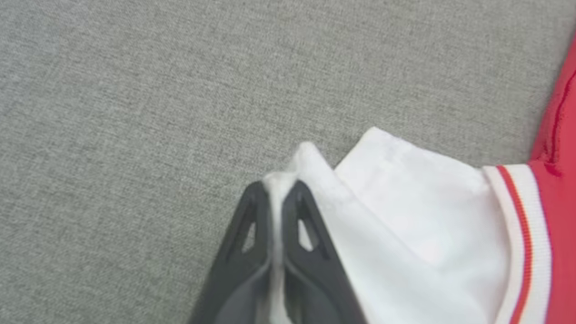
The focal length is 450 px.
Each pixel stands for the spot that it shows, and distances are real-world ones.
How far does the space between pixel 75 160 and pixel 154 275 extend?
0.051 meters

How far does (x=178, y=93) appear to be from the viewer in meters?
0.174

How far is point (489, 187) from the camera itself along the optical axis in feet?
0.562

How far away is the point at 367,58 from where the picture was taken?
200 millimetres

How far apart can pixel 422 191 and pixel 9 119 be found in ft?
0.509

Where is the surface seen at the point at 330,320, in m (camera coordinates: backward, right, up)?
(-0.068, 0.006, -0.024)

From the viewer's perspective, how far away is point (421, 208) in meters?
0.164

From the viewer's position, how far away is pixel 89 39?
179 millimetres

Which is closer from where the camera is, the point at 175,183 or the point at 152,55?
the point at 175,183

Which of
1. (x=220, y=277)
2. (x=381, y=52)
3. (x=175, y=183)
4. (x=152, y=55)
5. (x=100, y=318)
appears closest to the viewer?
(x=220, y=277)

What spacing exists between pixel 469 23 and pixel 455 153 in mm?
79

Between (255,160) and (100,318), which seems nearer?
(100,318)

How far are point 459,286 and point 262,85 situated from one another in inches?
4.14

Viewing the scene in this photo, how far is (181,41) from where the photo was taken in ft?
0.611

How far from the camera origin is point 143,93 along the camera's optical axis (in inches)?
6.74

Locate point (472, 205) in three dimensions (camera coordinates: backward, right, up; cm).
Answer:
(-16.8, 6.8, -1.6)

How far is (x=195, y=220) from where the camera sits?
0.502ft

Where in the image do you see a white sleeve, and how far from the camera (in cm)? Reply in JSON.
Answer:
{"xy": [417, 233], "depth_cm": 15.9}
